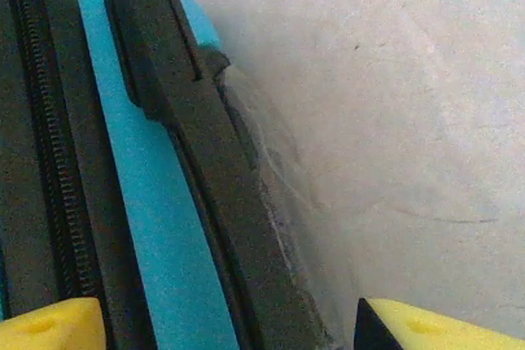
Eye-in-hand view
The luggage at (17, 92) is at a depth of 0.132 m.
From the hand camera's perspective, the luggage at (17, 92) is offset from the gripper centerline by 0.024 m up.
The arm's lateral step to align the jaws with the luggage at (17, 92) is 0.054 m to the left.
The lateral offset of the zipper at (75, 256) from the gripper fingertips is 0.036 m to the left.
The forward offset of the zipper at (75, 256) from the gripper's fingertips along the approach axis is 0.027 m.
